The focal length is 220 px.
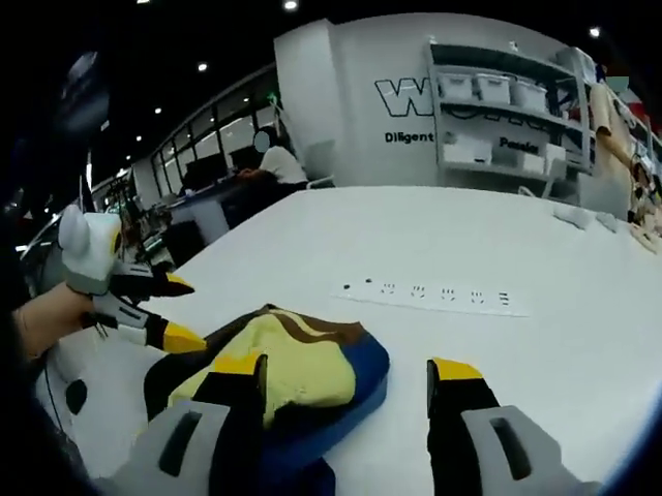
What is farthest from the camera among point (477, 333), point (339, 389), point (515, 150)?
point (515, 150)

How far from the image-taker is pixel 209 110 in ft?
9.27

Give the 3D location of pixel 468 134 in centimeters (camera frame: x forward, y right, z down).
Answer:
(171.9, 128.4, -128.1)

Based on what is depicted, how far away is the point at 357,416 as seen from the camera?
14.5cm

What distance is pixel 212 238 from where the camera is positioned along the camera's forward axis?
192.7cm

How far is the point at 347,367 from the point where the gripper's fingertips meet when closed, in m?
0.05

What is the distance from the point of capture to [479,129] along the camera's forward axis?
5.385 feet

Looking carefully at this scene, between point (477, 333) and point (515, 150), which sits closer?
point (477, 333)

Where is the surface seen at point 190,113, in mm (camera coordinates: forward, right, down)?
(2849, -3081, -2950)

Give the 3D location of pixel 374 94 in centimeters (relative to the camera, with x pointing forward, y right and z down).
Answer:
(184.7, 33.9, -177.1)

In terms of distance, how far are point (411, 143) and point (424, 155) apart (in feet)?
0.64

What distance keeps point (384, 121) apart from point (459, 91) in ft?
3.17

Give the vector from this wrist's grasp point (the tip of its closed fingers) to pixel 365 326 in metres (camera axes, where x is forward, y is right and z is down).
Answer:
(0.125, 0.015, 0.025)

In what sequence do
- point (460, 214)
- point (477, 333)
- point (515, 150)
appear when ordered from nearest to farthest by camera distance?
point (477, 333), point (460, 214), point (515, 150)

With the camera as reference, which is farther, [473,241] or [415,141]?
[415,141]

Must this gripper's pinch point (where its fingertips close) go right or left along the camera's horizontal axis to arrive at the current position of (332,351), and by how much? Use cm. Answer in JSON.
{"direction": "left", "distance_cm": 2.1}

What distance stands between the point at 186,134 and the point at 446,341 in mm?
5413

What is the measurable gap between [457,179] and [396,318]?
2082 mm

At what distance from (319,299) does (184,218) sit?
7.949ft

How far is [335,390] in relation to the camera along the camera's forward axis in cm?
14.1

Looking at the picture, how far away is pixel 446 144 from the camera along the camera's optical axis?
1.46 m

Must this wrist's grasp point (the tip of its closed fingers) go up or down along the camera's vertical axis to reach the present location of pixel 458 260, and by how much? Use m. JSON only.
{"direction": "up", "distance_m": 0.052}

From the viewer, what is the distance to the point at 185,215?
190.2cm

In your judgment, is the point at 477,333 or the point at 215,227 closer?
the point at 477,333

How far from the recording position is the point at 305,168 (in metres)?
2.04

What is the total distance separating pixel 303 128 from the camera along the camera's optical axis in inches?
79.25

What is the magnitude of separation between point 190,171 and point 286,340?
2.71m
